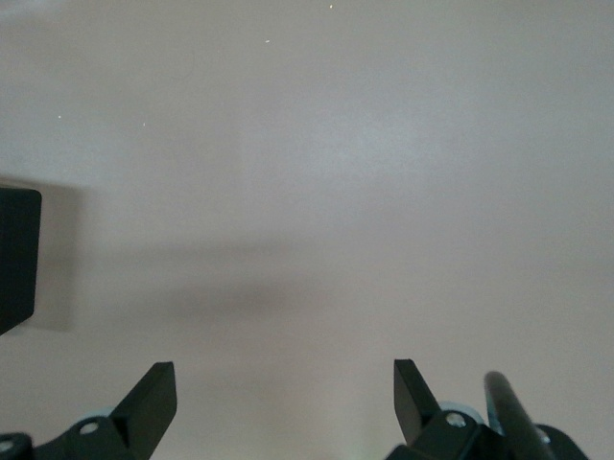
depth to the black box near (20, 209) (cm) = 57.2
